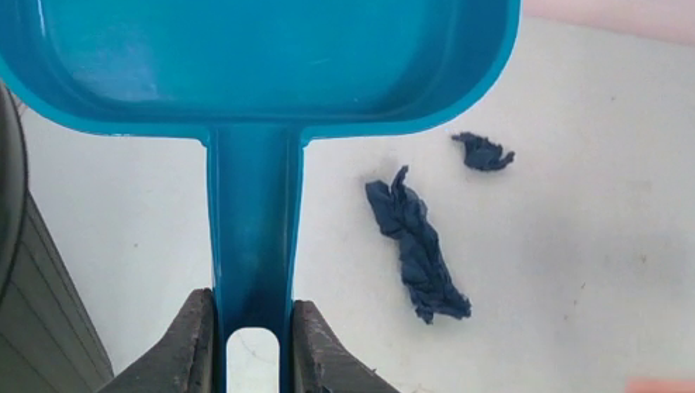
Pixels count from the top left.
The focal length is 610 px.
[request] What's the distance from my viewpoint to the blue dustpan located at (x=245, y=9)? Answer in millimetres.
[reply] 141
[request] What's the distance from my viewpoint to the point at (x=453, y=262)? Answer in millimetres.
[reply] 470
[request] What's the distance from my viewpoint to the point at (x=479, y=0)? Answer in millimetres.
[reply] 147
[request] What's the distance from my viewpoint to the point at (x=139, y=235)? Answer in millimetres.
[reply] 451
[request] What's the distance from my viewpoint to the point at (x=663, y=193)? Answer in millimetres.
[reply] 529
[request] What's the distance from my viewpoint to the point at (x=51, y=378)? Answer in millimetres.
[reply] 226
